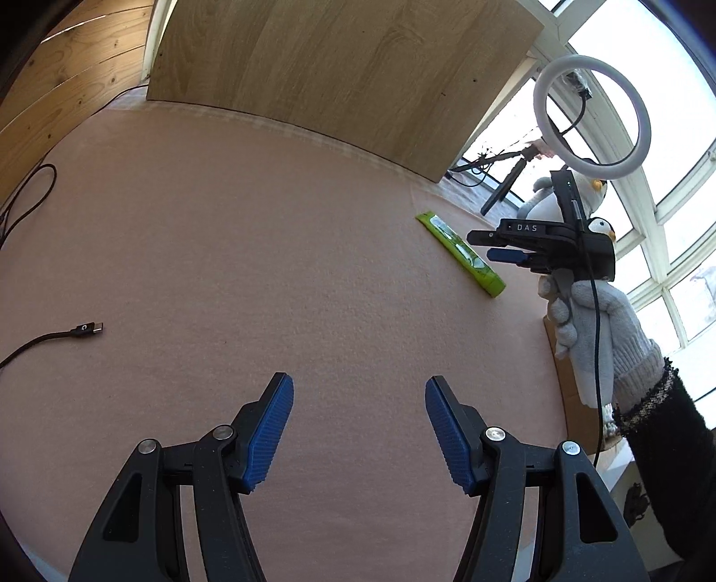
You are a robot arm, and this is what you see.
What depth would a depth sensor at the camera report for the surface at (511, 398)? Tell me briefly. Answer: The depth at the surface at (511, 398) is 0.272 m.
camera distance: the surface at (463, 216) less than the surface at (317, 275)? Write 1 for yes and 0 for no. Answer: 0
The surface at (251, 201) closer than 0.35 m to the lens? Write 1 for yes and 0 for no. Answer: 1
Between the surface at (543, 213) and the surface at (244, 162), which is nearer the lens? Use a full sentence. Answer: Comparing the surface at (244, 162) with the surface at (543, 213), the nearer to the camera is the surface at (244, 162).
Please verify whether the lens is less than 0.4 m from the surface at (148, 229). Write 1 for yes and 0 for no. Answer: 1
